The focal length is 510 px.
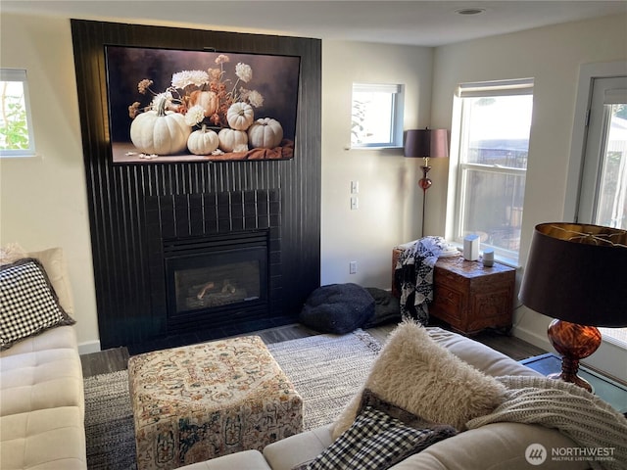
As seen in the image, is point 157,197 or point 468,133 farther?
point 468,133

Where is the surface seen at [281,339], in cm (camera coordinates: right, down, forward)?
(-25, 80, 390)

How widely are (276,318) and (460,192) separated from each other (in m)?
1.97

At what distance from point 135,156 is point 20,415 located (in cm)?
184

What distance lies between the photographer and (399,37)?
13.0ft

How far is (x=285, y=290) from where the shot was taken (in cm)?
429

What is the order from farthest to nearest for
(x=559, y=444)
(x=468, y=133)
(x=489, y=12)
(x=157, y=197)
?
(x=468, y=133) → (x=157, y=197) → (x=489, y=12) → (x=559, y=444)

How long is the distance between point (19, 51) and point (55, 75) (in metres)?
0.23

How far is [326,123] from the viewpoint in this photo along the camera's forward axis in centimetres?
419

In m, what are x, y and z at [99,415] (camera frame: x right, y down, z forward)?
(-1.21, 1.02, 2.85)

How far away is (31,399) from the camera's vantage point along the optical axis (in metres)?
2.20

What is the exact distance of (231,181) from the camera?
3891 millimetres

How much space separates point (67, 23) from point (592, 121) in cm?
340

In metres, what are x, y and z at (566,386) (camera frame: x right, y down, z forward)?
(0.77, 0.46, 1.54)

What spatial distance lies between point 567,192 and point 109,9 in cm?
313

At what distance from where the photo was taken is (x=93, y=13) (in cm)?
308

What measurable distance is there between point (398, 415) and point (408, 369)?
6.7 inches

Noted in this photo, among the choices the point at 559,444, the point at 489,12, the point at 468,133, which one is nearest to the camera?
the point at 559,444

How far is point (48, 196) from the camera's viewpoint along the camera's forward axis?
11.0 feet

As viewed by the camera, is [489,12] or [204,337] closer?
[489,12]

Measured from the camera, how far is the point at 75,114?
332 centimetres

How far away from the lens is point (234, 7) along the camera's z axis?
2.88 metres
